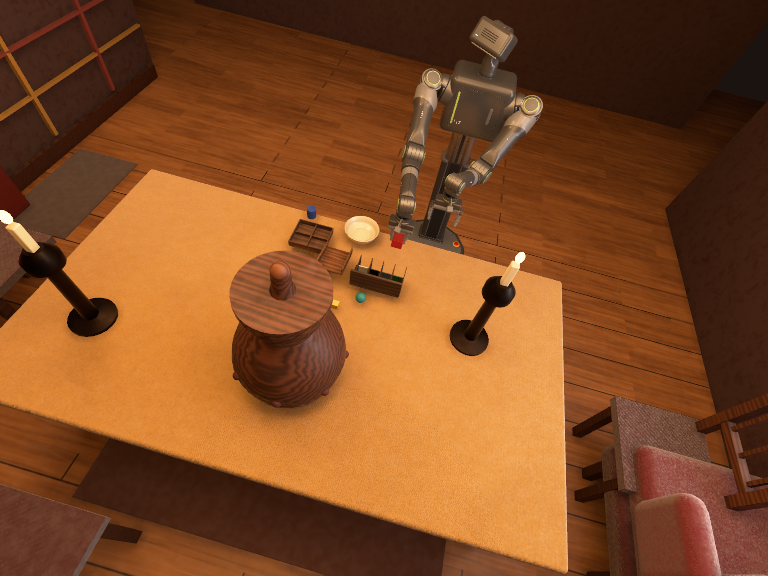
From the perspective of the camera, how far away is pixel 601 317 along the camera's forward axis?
2.98 metres

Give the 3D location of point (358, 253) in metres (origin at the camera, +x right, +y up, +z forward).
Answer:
(-0.129, 0.175, 2.055)

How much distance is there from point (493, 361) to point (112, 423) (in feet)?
4.96

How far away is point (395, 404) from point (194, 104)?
3.58 m

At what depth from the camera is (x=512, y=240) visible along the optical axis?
10.884 ft

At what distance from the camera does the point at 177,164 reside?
331.4 centimetres

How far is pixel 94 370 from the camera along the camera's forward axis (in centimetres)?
155.3

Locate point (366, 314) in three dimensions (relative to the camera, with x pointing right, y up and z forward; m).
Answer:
(-0.080, -0.121, 1.855)

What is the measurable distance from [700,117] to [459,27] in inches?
125.44

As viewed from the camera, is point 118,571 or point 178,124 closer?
point 118,571

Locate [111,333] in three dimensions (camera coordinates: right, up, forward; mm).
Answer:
(-1108, -185, 1646)

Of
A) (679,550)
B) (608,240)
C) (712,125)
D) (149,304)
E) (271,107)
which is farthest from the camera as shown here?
(712,125)

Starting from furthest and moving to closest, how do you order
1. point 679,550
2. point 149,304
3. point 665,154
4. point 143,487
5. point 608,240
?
point 665,154, point 608,240, point 143,487, point 149,304, point 679,550

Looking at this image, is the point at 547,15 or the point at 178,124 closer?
the point at 178,124

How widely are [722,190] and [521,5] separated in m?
2.67

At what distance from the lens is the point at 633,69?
437.2cm

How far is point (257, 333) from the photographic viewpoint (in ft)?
3.71

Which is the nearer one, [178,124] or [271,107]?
[178,124]

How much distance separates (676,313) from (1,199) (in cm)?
484.5

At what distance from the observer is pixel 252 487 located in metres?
2.04

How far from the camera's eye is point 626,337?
290.6cm

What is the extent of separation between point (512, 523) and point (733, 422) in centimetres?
126.7

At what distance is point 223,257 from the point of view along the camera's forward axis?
193.2 centimetres
